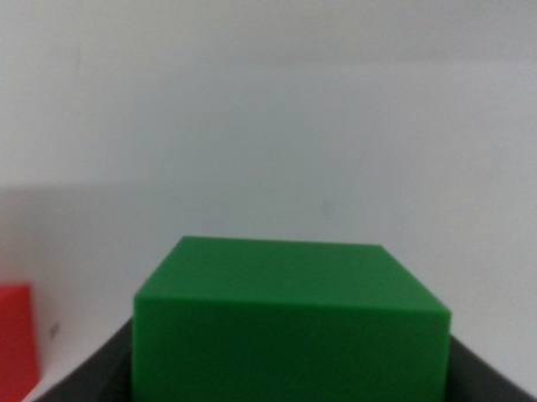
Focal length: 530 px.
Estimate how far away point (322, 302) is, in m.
0.091
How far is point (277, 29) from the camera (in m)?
0.243
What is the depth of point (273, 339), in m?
0.089
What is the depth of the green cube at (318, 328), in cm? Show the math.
Real size ≈ 5.5 cm
Endpoints: (133, 328), (449, 328)
Size in the image = 449 - 133 = 316 px
Distance = focal length × real size / size in the image = 530 × 5.5 / 316 = 9.2 cm
